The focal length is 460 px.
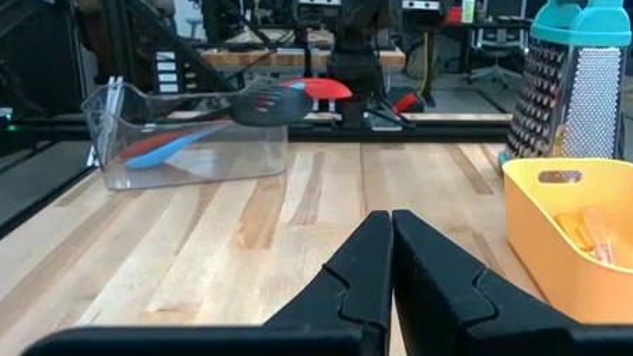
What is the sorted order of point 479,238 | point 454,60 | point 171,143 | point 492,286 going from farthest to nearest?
point 454,60 > point 171,143 > point 479,238 > point 492,286

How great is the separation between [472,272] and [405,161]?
60.6cm

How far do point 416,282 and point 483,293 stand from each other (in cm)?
1.5

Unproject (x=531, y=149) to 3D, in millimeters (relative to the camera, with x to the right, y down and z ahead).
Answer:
(263, -35, 537)

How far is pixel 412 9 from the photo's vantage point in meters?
0.547

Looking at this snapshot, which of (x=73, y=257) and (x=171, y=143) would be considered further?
(x=171, y=143)

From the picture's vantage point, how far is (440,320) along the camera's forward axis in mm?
64

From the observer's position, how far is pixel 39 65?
116.42 inches

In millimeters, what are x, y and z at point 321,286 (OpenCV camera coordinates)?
(1, 16, 70)

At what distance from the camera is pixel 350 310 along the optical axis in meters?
0.063

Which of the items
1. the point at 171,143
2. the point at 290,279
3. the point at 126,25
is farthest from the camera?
the point at 126,25

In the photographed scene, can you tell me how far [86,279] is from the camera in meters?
0.421

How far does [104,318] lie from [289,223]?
198mm

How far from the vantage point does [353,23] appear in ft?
1.759

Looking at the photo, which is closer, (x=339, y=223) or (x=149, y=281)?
(x=149, y=281)

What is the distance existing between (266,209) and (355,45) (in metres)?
0.284

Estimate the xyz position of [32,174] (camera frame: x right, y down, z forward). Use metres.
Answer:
(-1.631, -0.023, 2.777)

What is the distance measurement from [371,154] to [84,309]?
0.433 metres

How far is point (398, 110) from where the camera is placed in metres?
0.796

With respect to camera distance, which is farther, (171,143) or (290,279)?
(171,143)

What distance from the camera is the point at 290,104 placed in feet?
1.897

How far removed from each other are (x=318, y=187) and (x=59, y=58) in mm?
3103

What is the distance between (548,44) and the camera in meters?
0.508
